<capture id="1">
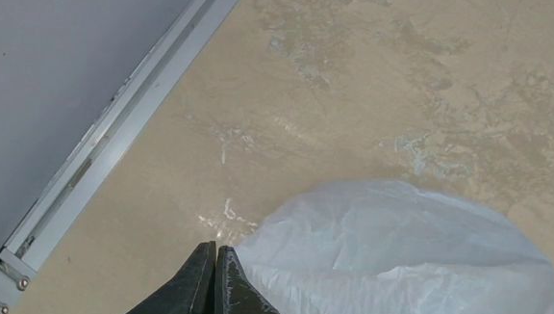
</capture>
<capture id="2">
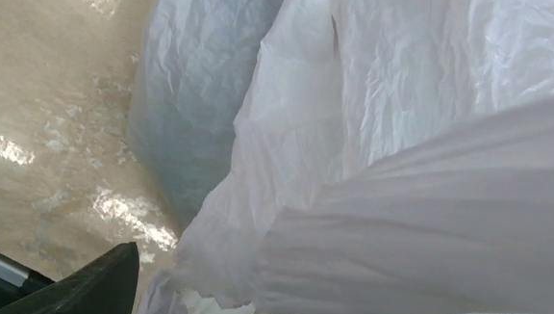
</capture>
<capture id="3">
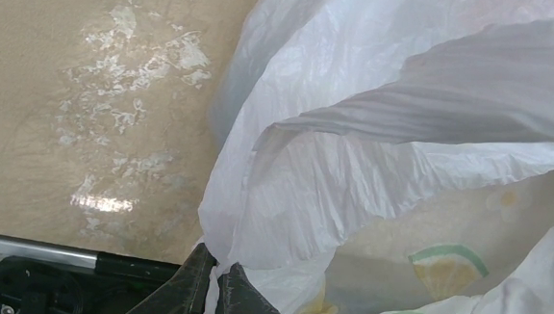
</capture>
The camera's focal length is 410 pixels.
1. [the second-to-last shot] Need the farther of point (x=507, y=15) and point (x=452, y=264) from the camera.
Point (x=507, y=15)
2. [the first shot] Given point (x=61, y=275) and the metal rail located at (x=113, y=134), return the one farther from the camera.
The metal rail located at (x=113, y=134)
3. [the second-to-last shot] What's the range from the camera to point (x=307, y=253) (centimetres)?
Roughly 9.6 cm
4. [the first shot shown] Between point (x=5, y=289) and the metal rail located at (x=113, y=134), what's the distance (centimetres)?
Roughly 17.2 cm
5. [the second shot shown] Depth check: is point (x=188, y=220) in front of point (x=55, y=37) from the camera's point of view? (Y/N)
N
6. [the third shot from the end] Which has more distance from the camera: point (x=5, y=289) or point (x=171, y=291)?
Point (x=5, y=289)
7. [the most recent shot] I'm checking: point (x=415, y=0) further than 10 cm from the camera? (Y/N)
Y
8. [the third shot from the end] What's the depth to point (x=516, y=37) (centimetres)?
Roughly 40.5 cm
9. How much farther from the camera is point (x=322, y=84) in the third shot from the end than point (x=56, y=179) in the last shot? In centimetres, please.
11.0 cm
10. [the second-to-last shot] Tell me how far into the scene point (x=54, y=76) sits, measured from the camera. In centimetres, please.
Roughly 22.7 cm
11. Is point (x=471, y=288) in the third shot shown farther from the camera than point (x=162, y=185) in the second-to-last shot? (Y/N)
Y
